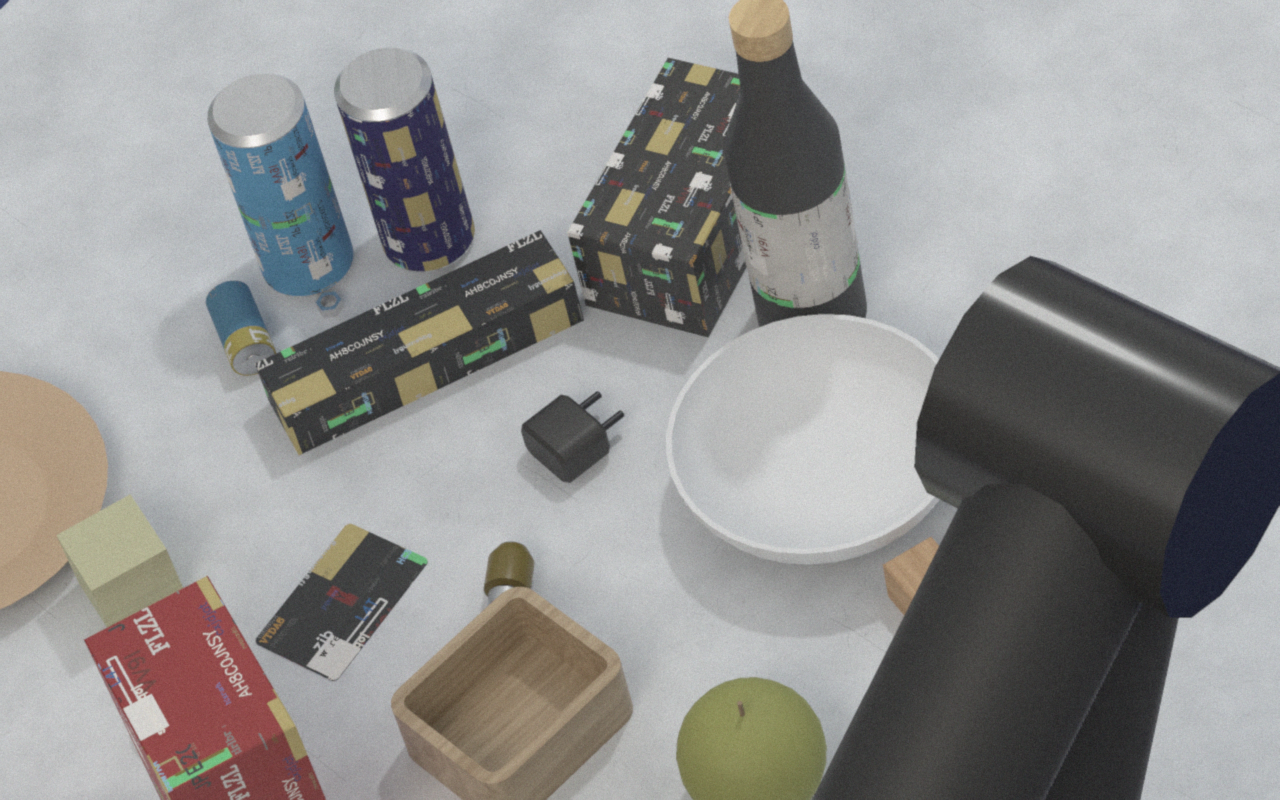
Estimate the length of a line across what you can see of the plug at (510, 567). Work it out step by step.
Real size ≈ 2.7 cm
Opposite edges: (485, 578), (532, 559)
Size in pixels = √((532 − 485)² + (578 − 559)²) = 51 px
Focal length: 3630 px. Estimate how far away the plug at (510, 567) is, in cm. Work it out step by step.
Depth = focal length × real size ÷ size in pixels = 3630 × 2.7 ÷ 51 = 192.2 cm
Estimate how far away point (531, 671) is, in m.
1.85
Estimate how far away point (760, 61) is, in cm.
179.3
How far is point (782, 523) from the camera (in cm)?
187.8
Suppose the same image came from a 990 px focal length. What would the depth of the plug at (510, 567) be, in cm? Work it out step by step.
Depth = focal length × real size ÷ size in pixels = 990 × 2.7 ÷ 51 = 52.4 cm
